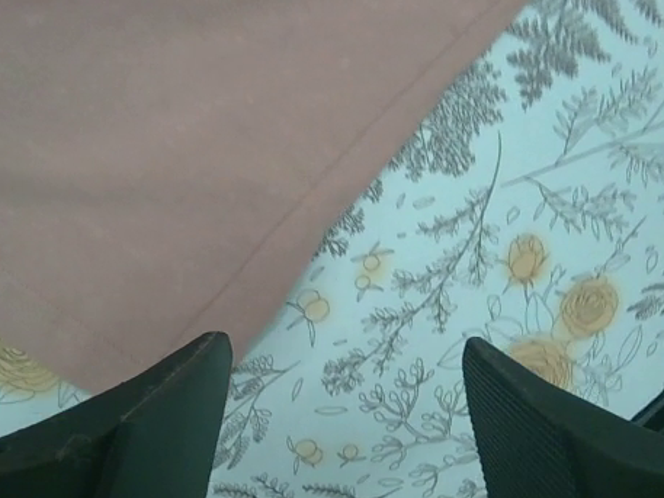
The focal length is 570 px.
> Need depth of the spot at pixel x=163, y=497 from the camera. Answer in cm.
Approx. 9.8 cm
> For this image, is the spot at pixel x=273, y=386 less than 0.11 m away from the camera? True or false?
False
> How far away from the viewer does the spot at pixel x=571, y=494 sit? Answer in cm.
Approx. 7.3 cm
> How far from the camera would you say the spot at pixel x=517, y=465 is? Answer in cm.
Approx. 9.7 cm
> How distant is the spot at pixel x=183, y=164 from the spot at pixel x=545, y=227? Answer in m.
Approx. 0.152 m
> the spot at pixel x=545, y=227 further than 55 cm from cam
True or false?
False
